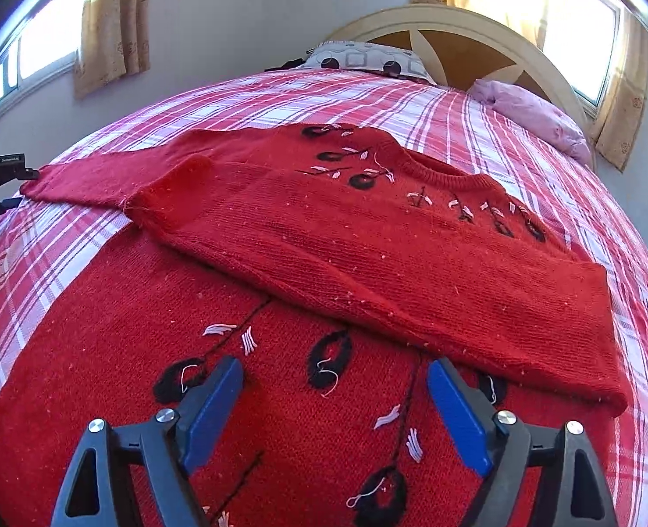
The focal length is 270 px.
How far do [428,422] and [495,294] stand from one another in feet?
0.28

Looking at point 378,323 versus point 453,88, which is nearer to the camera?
point 378,323

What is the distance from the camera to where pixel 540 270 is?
0.506 feet

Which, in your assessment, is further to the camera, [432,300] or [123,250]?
[123,250]

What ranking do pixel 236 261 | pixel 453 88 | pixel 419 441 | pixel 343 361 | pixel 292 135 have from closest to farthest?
pixel 419 441 → pixel 343 361 → pixel 236 261 → pixel 292 135 → pixel 453 88

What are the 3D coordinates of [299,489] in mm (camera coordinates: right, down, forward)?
(-10, 81, 72)

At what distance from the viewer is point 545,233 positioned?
0.684 ft

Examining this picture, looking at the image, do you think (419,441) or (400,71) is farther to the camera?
(400,71)

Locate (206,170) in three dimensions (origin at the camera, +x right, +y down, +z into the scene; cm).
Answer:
(-9.8, -7.9, 20.2)

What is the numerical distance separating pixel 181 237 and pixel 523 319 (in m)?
0.21

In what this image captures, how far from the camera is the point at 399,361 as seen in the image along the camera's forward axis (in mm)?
114

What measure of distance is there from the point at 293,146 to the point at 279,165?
0.05 meters

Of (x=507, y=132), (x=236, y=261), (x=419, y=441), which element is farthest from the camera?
(x=507, y=132)

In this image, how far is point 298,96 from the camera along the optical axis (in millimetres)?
470

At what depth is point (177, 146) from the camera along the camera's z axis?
26.6cm

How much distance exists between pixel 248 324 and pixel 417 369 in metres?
0.08

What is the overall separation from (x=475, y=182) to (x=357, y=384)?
0.23m

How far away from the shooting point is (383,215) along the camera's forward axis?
0.582ft

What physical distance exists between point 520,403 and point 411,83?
3.812 feet

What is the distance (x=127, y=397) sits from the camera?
8.9 centimetres

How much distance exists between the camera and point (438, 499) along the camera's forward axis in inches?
2.60

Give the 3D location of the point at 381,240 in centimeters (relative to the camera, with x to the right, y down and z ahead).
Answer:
(3.4, -1.4, 15.9)

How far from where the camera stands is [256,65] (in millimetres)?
1553
